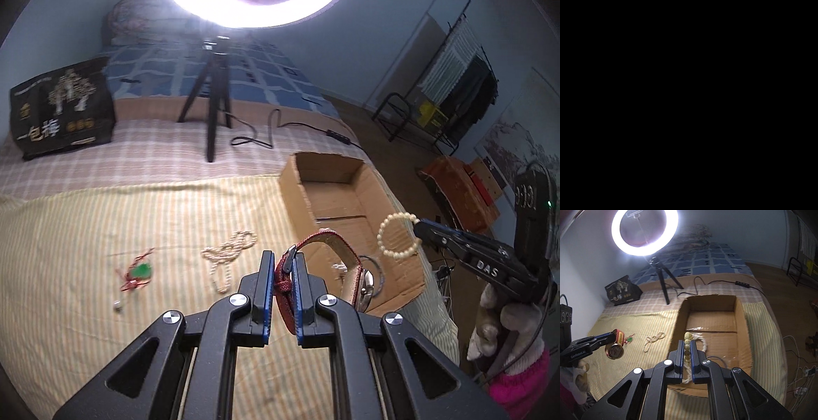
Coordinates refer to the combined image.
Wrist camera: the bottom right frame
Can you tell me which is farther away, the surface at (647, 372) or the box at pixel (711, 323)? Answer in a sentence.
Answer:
Measured from the camera, the farther of the surface at (647, 372) and the box at pixel (711, 323) is the box at pixel (711, 323).
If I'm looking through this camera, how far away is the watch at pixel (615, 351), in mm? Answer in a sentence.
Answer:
The distance from the camera to the watch at pixel (615, 351) is 131mm.
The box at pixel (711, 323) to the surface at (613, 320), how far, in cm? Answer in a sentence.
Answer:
Taking depth into account, the box at pixel (711, 323) and the surface at (613, 320) are 48.2cm apart.
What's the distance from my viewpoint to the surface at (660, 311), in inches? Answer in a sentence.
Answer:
The depth of the surface at (660, 311) is 14.7in.
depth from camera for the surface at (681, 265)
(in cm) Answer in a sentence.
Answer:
From the lens, the surface at (681, 265) is about 69.1cm away.
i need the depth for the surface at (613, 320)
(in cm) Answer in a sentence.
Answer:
From where the picture was taken, the surface at (613, 320) is about 42.2cm away.
